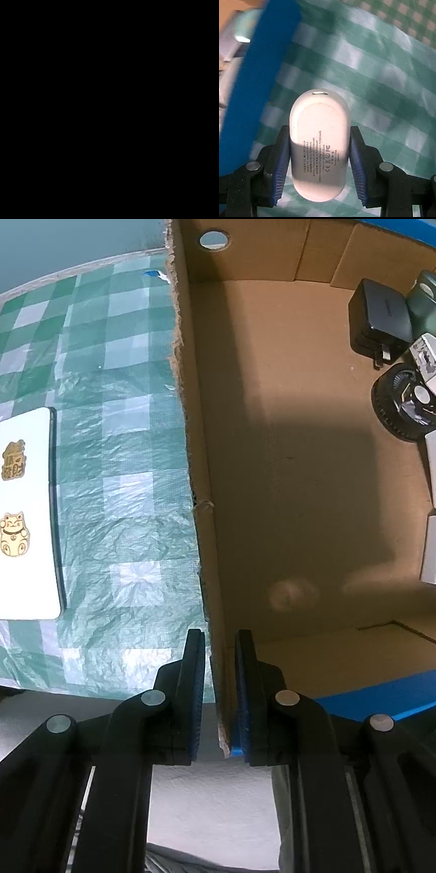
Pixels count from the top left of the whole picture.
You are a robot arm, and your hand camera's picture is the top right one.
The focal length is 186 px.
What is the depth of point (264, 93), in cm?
22.5
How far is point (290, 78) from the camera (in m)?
0.247
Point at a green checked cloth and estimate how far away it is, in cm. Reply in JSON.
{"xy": [417, 106], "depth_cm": 22.8}
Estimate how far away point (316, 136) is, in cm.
9.8
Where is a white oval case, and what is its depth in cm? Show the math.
Pixel: (317, 139)
Opposite edges: (290, 145), (349, 145)
Size in pixels = 349 − 290 = 59 px
True size ≈ 3.3 cm
Depth = focal length × true size ÷ size in pixels = 186 × 3.3 ÷ 59 = 10.4 cm
